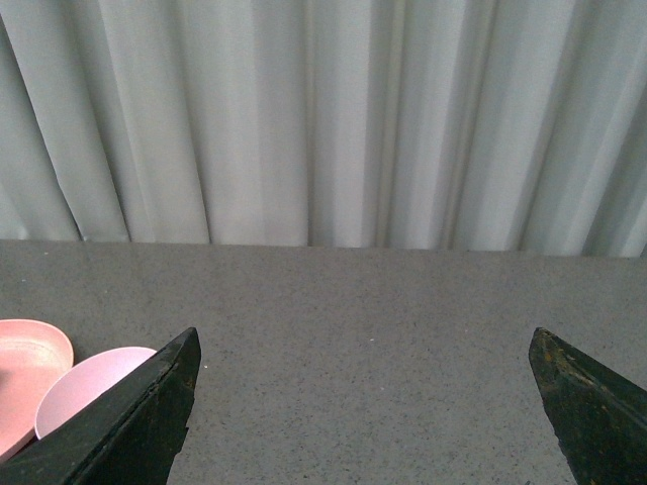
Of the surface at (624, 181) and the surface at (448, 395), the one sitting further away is the surface at (624, 181).
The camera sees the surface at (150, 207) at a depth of 67.2 centimeters.
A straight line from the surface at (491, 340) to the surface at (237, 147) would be 46.0 centimeters long.
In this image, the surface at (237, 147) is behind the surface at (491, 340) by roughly 11.6 centimeters.
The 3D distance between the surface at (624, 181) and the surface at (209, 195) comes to 68.8 centimeters.
